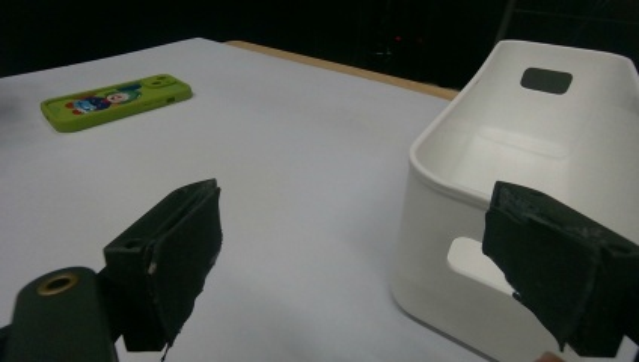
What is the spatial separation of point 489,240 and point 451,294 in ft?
0.222

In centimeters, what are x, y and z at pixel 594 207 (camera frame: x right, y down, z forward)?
(19.0, 1.9, 22.4)

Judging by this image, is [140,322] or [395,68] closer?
[140,322]

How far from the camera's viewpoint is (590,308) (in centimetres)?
6.1

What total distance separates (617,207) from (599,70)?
0.153m

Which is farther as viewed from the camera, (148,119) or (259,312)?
(148,119)

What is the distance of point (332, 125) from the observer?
1.191 feet

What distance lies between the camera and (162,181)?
0.274 meters

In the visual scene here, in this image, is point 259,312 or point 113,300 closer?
point 113,300

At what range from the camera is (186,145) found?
0.322 meters

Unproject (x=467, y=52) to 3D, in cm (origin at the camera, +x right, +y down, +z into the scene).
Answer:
(78.9, -67.7, 172.4)

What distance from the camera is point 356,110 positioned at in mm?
397

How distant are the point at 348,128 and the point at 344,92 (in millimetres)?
108

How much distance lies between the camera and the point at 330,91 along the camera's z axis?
447mm

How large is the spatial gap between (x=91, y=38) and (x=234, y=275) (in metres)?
1.117

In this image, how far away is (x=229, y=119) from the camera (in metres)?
0.368

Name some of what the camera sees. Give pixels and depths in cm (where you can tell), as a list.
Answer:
- bin (458, 181)
- phone (113, 100): 37.8 cm

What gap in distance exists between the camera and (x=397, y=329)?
0.173 m
